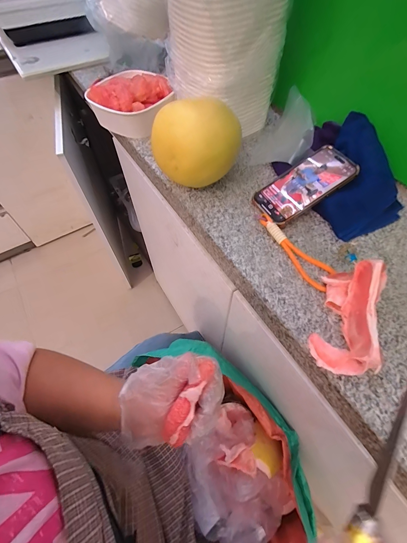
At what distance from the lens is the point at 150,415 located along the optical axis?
25.5 centimetres

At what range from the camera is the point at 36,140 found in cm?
88.6

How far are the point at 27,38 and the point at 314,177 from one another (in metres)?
0.746

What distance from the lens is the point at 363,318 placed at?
0.273 metres

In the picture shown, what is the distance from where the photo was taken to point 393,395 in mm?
271

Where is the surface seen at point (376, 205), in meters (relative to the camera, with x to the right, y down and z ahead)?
(0.252, -0.097, 0.375)

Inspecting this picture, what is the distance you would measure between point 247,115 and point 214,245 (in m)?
0.269

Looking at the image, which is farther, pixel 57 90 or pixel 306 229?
pixel 57 90

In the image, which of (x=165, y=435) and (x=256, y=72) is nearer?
(x=165, y=435)

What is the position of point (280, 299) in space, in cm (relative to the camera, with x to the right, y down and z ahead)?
(9.7, 3.5, 32.9)

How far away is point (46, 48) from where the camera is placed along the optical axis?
2.083ft

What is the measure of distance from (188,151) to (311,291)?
0.809 feet

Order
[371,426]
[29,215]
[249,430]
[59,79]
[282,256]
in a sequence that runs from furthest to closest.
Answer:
[29,215], [59,79], [249,430], [282,256], [371,426]

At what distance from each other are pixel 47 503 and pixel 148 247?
87.3 cm

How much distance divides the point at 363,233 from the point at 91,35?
80.6 centimetres

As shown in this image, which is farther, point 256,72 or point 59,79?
point 59,79

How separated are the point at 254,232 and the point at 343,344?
0.616ft

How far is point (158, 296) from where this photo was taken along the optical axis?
1201 mm

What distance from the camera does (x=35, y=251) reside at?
1249 millimetres

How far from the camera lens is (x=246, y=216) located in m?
0.404

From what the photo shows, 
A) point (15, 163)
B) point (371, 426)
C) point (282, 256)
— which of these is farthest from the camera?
point (15, 163)

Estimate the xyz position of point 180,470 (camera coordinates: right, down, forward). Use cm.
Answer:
(-3.8, 33.0, 43.9)

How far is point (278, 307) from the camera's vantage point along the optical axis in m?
0.324
